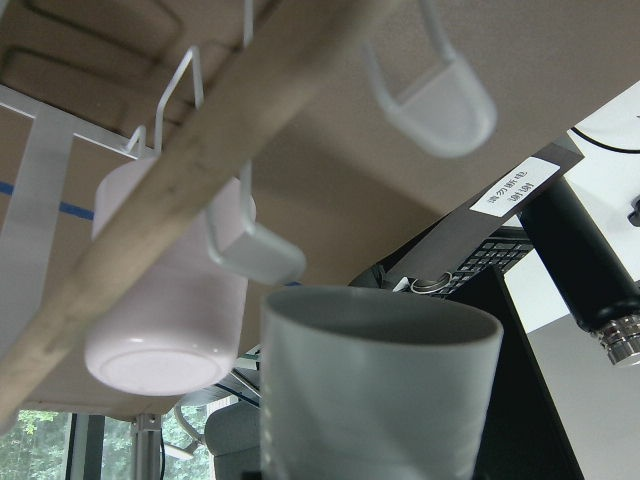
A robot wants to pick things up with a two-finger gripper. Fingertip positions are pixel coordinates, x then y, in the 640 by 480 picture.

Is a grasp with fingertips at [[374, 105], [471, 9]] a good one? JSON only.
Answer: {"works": true}

